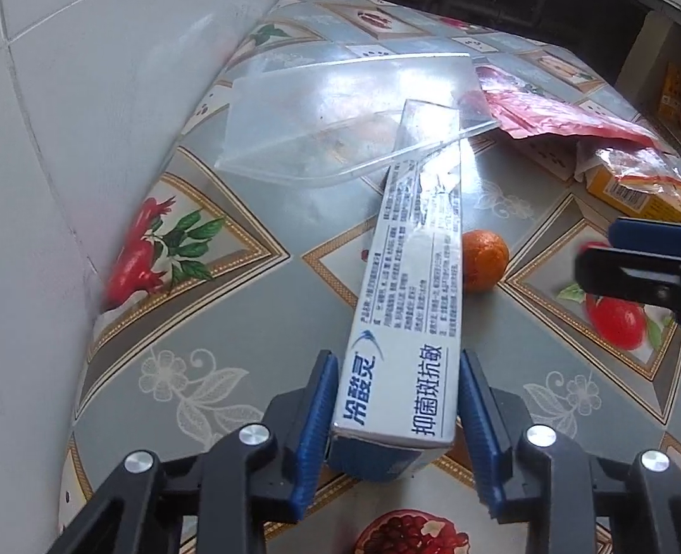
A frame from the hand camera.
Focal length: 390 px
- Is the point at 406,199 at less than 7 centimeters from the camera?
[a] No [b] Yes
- [a] No
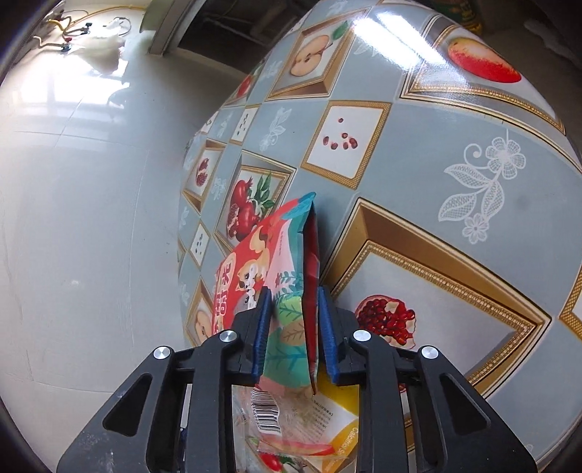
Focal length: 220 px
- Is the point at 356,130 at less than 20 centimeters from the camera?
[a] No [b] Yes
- [b] Yes
